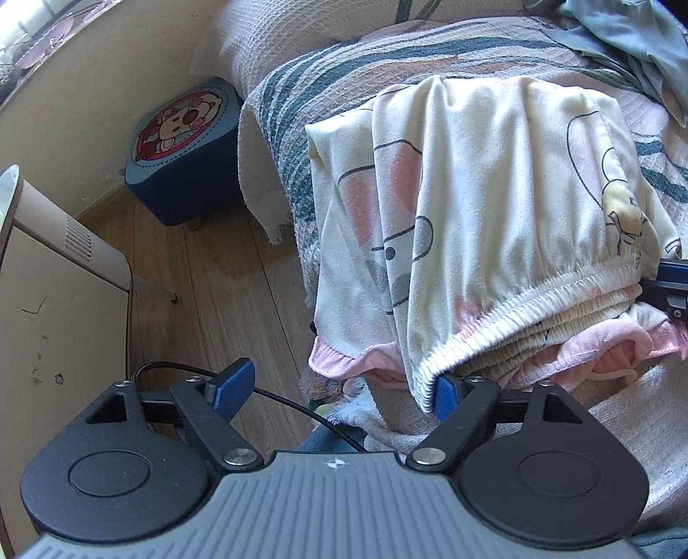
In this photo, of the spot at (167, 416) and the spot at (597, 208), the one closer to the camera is the spot at (167, 416).
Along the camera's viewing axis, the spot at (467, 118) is 136mm out.
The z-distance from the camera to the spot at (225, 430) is 70mm.
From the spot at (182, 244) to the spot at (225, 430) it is 715mm.
